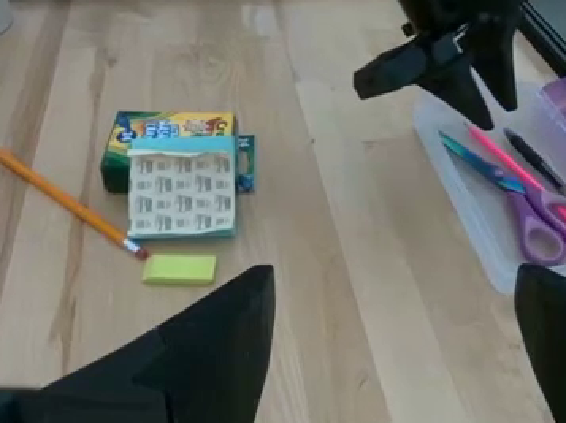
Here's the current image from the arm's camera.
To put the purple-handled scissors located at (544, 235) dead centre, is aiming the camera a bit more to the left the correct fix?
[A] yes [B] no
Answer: B
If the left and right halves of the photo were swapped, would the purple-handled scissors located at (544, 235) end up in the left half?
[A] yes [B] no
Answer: A
